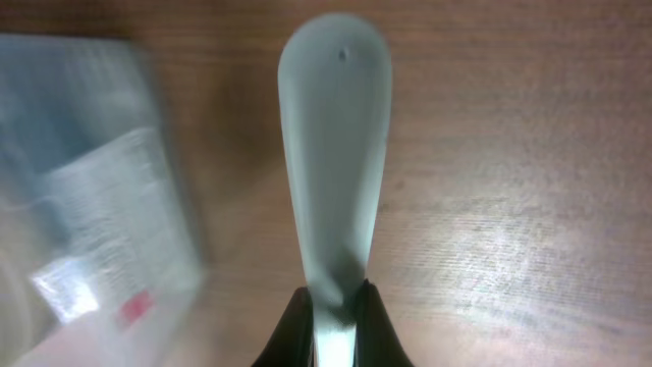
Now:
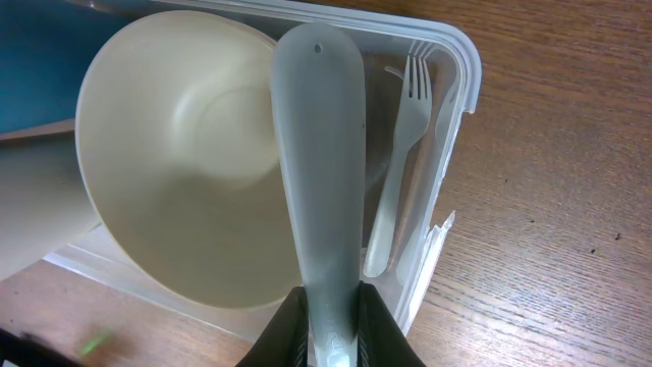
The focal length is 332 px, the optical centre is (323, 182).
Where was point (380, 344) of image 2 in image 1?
on the gripper
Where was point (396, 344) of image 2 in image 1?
on the gripper
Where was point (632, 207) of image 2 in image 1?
[396, 148]
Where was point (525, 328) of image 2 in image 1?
hidden
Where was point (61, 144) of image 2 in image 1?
out of view
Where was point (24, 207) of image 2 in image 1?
out of view
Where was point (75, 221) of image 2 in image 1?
out of view
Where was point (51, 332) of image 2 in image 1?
out of view
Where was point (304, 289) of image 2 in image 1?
on the gripper
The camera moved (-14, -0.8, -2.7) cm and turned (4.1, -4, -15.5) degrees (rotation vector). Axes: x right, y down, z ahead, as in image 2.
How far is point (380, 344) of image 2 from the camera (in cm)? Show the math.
Match in image 1: it moves with the camera, so can't triangulate
Depth by eye ≈ 6.3 cm
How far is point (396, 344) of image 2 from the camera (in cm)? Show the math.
Match in image 1: it moves with the camera, so can't triangulate
Depth by eye ≈ 6.2 cm
